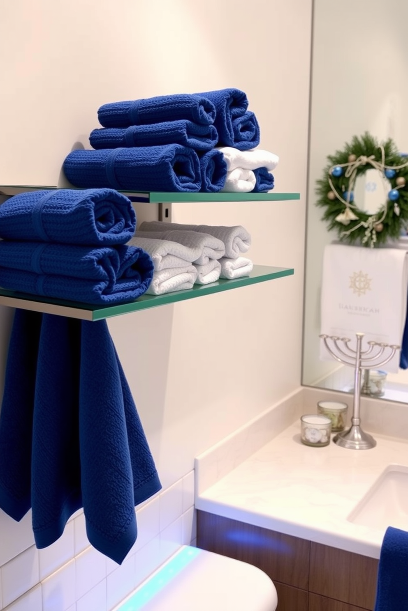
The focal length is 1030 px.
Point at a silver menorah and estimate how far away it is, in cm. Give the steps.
Position in the image: (359, 365)
Opposite edges: (355, 449), (359, 333)
Span in the image = √((359 − 355)² + (449 − 333)²) = 116 px
Actual span ≈ 26.0 cm
Depth = focal length × actual span / span in the image = 1030 × 26.0 / 116 = 230.9 cm
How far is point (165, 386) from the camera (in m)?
1.83
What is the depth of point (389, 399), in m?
2.35
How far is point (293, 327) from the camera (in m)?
2.41
